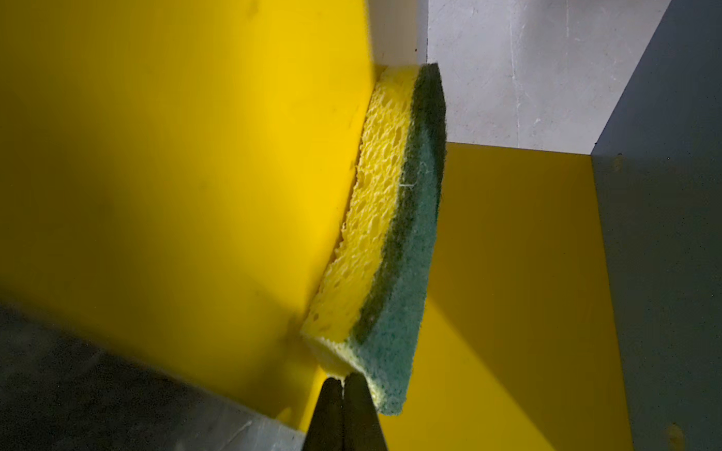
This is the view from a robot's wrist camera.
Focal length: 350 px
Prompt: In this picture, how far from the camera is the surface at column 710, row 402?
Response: roughly 12.3 cm

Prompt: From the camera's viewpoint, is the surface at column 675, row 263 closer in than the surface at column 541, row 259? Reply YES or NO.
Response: YES

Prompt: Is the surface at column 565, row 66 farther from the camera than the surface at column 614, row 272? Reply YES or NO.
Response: YES

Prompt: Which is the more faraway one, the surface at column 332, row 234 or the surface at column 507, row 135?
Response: the surface at column 507, row 135

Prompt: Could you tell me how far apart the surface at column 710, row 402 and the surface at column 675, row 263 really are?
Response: roughly 4.7 cm

